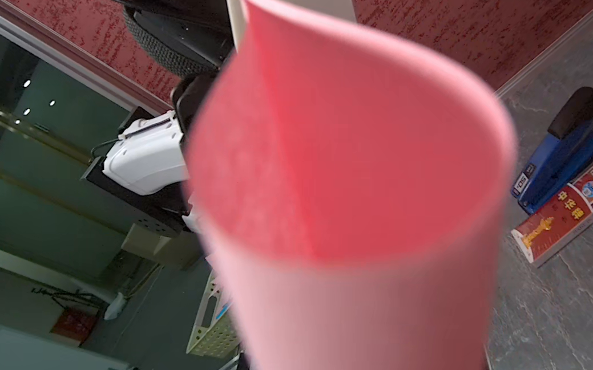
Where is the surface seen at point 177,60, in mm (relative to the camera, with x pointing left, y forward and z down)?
(66, 235, -68)

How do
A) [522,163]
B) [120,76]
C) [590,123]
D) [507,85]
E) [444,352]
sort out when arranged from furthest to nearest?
1. [120,76]
2. [507,85]
3. [522,163]
4. [590,123]
5. [444,352]

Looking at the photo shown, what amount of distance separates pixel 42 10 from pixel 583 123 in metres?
0.81

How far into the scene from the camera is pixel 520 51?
59.4cm

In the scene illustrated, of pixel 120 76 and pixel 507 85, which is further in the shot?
pixel 120 76

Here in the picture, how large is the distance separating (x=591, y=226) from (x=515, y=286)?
0.10m

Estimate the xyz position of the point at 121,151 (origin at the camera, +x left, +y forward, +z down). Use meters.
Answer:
(0.161, 0.413, -0.034)

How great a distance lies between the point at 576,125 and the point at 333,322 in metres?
0.46

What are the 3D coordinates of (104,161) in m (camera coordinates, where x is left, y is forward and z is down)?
(0.181, 0.429, -0.026)

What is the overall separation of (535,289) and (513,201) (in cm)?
11.3

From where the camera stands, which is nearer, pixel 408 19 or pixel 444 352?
pixel 444 352

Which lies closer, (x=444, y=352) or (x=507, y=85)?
(x=444, y=352)

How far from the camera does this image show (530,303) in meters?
0.39

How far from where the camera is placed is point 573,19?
1.778ft

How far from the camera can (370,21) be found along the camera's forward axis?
0.60 metres

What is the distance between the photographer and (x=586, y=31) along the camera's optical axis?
1.571 feet

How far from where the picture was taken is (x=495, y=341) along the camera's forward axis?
1.352 feet

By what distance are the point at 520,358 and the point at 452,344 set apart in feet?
1.41

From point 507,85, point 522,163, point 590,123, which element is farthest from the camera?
point 507,85

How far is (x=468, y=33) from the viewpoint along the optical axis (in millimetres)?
589

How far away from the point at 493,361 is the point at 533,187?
0.18 m

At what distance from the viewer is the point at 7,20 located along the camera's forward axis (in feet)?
2.24

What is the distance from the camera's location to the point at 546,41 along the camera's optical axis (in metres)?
0.57
